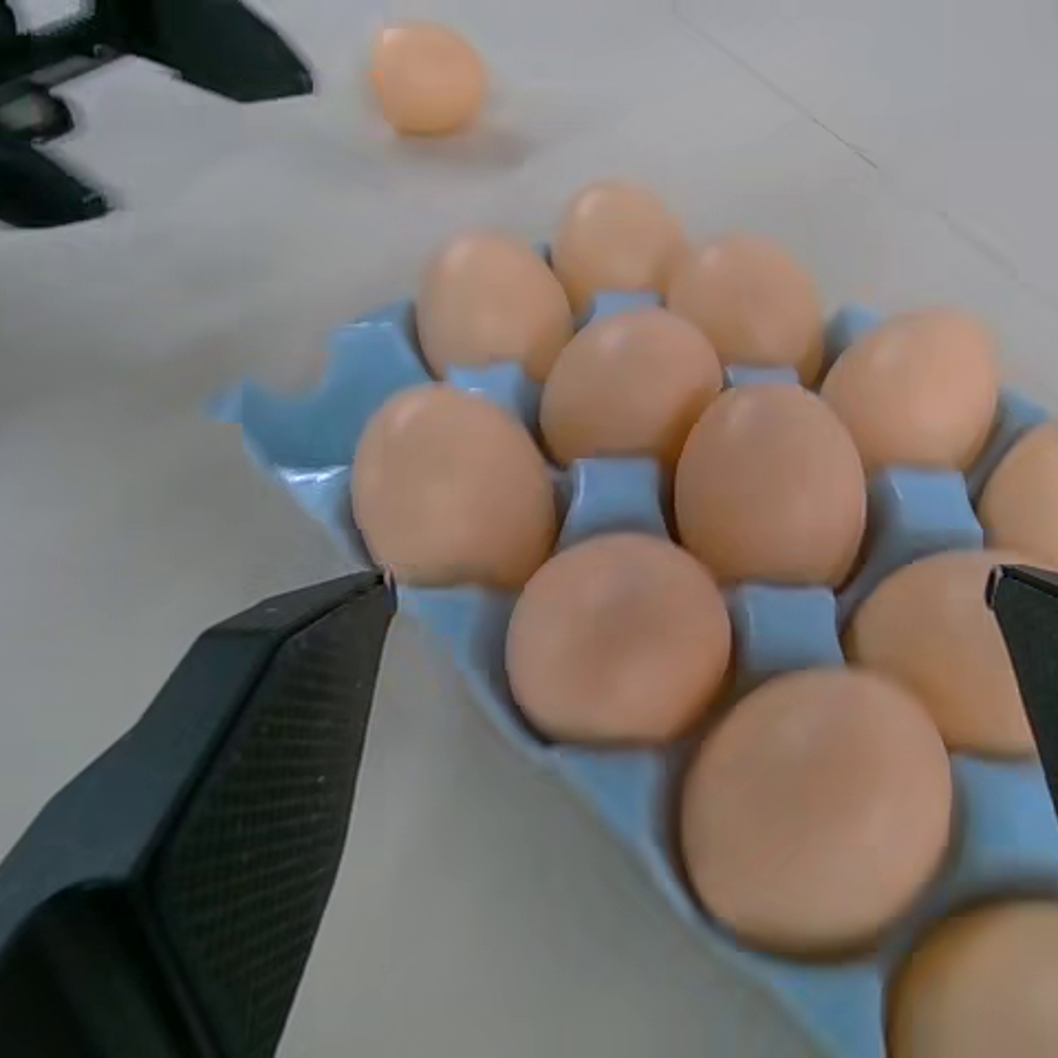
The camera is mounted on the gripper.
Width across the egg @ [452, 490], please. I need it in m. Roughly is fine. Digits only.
0.04
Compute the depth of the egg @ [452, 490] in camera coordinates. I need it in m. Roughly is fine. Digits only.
0.18
